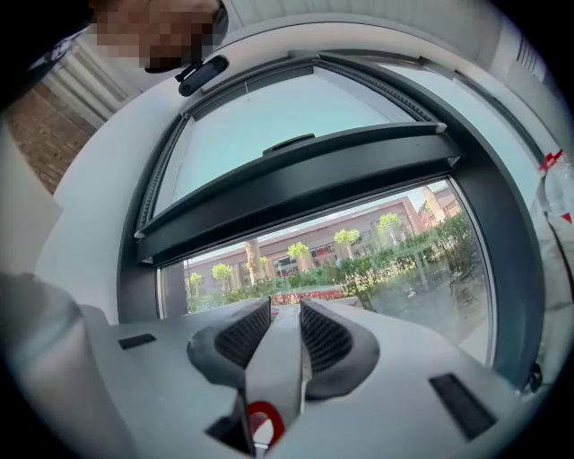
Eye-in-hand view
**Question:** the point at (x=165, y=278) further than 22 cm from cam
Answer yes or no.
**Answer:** yes

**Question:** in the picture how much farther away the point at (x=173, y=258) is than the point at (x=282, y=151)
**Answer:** roughly 8.5 cm

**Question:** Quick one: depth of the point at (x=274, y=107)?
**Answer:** roughly 39.1 cm

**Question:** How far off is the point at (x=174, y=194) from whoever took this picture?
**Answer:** roughly 39.6 cm

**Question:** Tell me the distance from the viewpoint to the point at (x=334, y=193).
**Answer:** roughly 20.3 cm

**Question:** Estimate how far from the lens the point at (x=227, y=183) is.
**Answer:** roughly 22.4 cm

